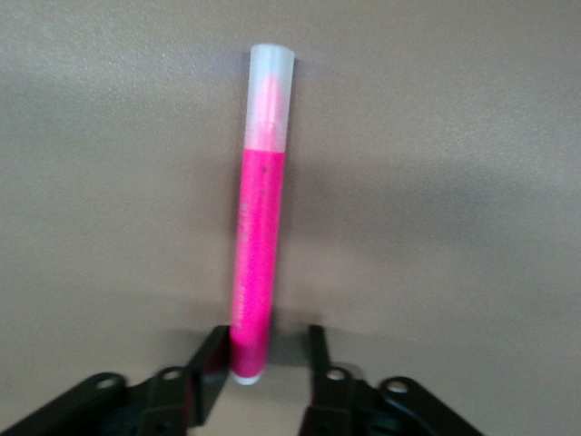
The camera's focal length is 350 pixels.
Where along the depth axis is the pink pen, counting from the camera in inches? Round it.
4 in

